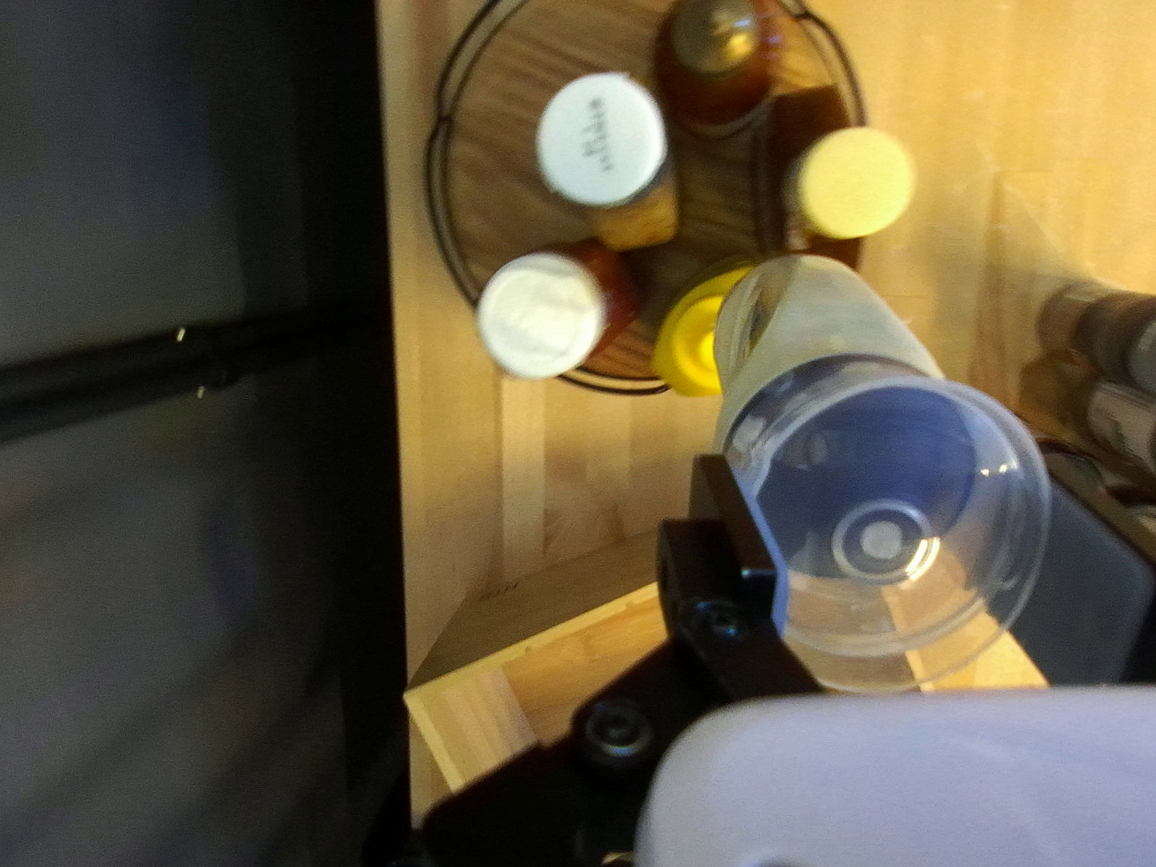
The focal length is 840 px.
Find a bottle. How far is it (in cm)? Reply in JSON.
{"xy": [604, 152], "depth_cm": 27.7}
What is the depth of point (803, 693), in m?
0.099
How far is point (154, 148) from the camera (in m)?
0.570
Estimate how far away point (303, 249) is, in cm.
75.4
